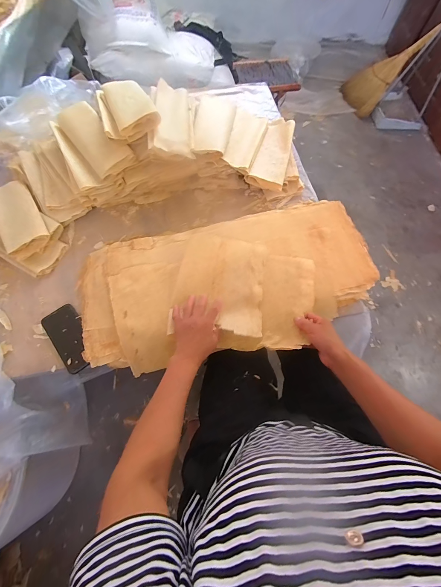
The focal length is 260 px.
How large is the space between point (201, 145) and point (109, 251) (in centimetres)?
38.1

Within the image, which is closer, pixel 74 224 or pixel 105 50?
pixel 74 224

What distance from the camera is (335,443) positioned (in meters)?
0.31

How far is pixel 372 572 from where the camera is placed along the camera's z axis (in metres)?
0.17

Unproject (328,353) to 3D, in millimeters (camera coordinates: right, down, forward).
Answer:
(207, 116, 494)

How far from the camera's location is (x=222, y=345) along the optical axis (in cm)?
57.8

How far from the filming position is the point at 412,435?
38.4cm

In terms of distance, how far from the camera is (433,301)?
121.4cm

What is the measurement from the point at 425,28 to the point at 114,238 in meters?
2.60

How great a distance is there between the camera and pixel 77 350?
0.59 metres

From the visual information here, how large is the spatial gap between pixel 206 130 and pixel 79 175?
1.234 feet

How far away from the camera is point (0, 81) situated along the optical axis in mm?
905

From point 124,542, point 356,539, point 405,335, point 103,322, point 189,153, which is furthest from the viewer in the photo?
point 405,335

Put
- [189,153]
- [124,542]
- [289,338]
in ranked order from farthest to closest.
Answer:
1. [189,153]
2. [289,338]
3. [124,542]

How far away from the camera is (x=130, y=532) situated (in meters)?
0.23

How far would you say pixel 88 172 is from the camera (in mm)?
706

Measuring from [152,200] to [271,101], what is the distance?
654mm

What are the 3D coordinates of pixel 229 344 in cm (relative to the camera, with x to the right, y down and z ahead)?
(2.0, 11.4, 57.6)

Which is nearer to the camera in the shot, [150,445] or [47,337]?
[150,445]

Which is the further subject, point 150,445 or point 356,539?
point 150,445

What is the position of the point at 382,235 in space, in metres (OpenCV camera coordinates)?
(0.847, -0.305, 1.349)

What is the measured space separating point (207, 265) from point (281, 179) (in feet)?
1.24

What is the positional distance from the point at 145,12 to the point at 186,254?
1708 mm
